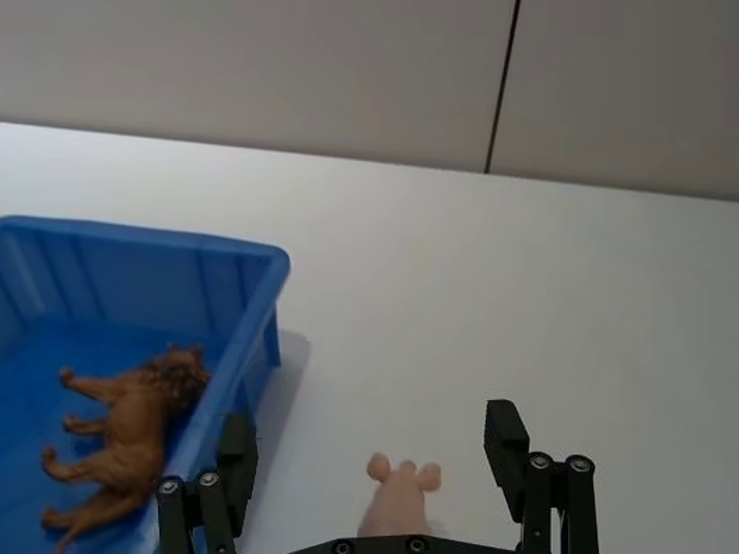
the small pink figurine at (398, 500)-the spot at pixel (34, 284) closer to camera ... small pink figurine at (398, 500)
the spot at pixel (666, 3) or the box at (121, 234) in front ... box at (121, 234)
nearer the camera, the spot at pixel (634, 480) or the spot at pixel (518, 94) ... spot at pixel (634, 480)
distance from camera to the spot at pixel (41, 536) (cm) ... 24
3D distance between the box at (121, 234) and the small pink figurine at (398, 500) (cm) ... 20
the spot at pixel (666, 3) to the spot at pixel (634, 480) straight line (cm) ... 34
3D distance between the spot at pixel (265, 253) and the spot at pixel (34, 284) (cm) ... 15
